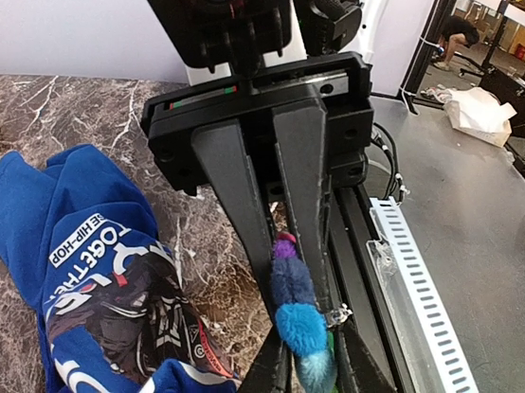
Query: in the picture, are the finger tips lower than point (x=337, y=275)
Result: yes
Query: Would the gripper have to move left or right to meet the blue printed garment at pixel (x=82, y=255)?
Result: left
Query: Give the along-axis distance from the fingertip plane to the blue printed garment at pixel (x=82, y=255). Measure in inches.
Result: 3.8
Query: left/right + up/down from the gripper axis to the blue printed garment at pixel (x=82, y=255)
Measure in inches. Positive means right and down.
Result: [-6.6, 2.4]
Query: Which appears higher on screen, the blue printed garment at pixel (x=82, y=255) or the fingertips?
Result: the blue printed garment at pixel (x=82, y=255)
